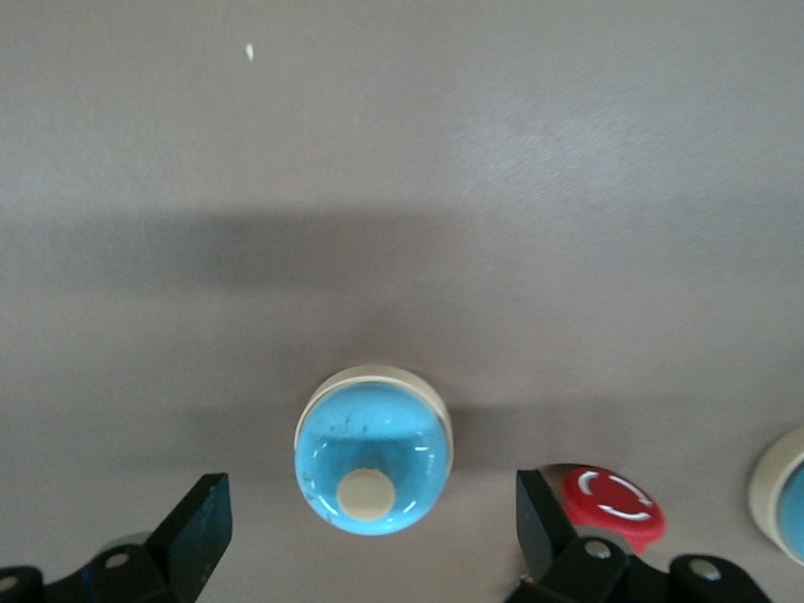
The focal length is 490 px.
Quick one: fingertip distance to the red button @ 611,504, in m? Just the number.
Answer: 0.092
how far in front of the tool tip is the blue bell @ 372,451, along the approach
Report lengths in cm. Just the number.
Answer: 0.6
